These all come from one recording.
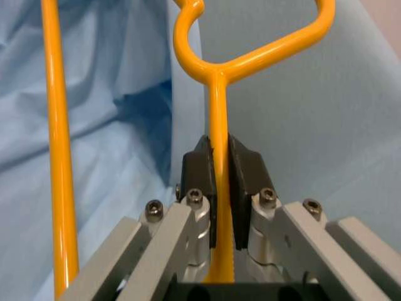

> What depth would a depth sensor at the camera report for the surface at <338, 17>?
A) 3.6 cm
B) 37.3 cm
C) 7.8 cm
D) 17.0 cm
B
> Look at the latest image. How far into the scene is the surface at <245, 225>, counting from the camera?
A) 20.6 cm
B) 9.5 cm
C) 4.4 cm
B
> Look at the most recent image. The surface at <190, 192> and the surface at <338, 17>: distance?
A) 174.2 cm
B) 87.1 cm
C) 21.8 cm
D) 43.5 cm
D
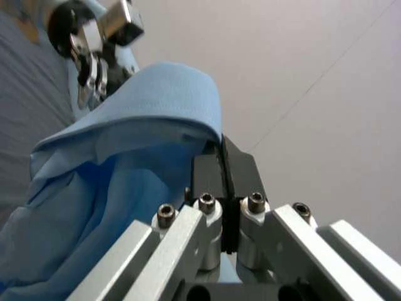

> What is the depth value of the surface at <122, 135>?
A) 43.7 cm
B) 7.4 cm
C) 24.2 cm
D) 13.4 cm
D
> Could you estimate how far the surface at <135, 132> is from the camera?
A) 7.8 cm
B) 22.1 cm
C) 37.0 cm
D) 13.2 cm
D
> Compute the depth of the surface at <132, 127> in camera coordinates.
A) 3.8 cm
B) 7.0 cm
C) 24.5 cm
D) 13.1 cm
D
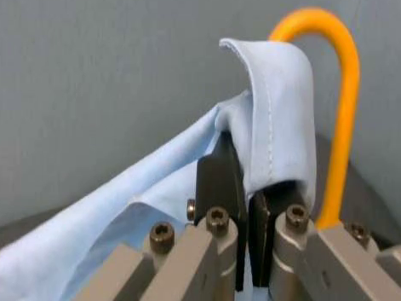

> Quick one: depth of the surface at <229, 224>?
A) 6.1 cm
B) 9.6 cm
B
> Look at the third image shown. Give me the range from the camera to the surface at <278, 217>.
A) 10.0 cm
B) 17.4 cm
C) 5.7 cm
A
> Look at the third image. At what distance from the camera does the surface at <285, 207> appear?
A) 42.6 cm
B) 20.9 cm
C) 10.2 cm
C
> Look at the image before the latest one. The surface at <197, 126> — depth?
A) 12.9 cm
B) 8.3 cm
A
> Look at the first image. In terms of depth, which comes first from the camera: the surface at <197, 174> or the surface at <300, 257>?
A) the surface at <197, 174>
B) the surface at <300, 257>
B
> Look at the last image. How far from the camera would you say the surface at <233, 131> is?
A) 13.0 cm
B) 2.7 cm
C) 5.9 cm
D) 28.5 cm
A
